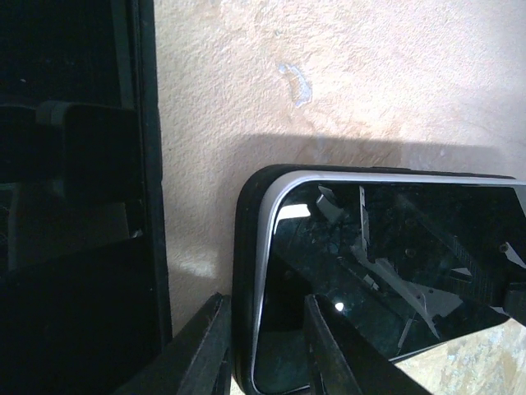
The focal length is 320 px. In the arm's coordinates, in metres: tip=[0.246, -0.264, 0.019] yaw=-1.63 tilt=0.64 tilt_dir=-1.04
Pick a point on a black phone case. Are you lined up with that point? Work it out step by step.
Black phone case: at (252, 192)
Spot straight below the gripper: (268, 312)
Gap right in the picture ~ -0.005 m
Gap up in the picture ~ 0.036 m
Picture right, in the arm's axes = (cos(yaw), sin(yaw)) = (cos(-1.63), sin(-1.63)) = (-0.059, -0.998)
Picture up, in the arm's axes = (-sin(yaw), cos(yaw)) = (0.998, -0.059)
Move = gap right * picture right + gap up * picture up = -0.005 * (-0.059, -0.998) + 0.036 * (0.998, -0.059) = (0.036, 0.003) m
Goal = tip + move = (0.246, -0.264) + (0.036, 0.003) = (0.282, -0.261) m
Length of the move = sqrt(0.036**2 + 0.003**2) = 0.036 m
Lined up (within 0.02 m)? 0.036 >= 0.02, so no
